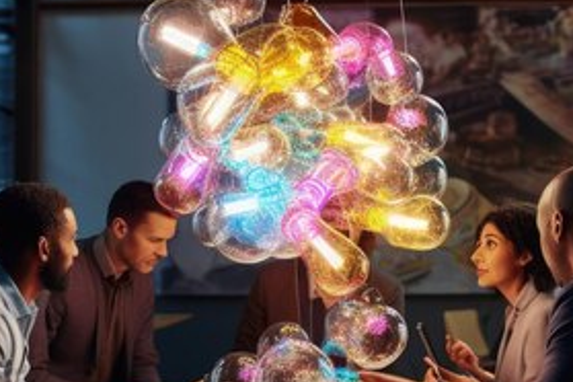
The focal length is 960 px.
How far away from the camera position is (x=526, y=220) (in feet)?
10.5

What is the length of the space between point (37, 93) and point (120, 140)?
0.95 metres

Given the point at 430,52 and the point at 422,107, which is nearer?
the point at 422,107

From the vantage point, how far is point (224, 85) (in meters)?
2.72

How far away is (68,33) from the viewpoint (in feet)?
33.3

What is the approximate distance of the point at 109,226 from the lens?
346 cm

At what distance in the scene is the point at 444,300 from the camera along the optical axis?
9385mm

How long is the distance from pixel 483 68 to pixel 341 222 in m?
6.87

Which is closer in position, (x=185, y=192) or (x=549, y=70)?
(x=185, y=192)

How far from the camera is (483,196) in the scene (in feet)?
30.9

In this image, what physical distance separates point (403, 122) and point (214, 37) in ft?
2.44

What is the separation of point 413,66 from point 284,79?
71 cm

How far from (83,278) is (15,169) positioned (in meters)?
6.48

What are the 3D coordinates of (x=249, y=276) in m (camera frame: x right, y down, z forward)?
(-0.36, 0.84, 9.48)

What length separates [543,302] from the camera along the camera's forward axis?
2961 millimetres

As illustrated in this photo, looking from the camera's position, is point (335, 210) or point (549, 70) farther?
point (549, 70)

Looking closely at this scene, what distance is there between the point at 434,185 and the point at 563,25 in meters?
6.98

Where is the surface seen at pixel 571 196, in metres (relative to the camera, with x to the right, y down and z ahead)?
(0.67, 0.01, 2.22)

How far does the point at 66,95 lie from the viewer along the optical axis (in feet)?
33.1

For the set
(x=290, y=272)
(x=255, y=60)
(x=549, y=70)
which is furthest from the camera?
(x=549, y=70)

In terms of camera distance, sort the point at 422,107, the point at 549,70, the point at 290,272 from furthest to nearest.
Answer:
the point at 549,70
the point at 290,272
the point at 422,107

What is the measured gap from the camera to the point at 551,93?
9.50 m

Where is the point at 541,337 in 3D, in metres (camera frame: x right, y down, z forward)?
(0.77, 0.44, 2.87)
